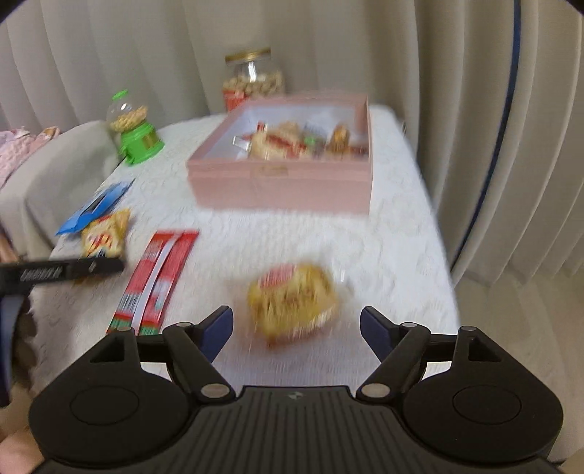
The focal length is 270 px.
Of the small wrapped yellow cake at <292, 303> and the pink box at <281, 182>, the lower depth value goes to the small wrapped yellow cake.
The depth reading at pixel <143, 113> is forty-three centimetres.
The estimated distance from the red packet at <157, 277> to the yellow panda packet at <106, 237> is eleven centimetres.
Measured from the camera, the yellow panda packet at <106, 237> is twenty-eight centimetres away.
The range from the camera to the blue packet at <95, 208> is thirty-five centimetres.
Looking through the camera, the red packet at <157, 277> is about twenty-six centimetres away.
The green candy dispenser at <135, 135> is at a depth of forty-three centimetres.
